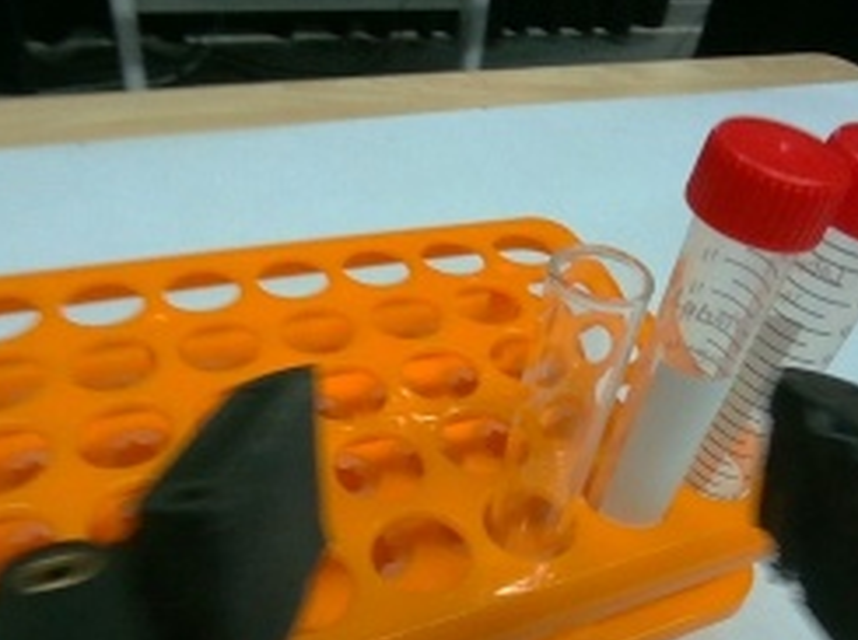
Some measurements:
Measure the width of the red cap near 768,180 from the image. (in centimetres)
2.0 cm
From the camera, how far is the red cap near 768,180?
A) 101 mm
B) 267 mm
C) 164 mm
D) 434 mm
A
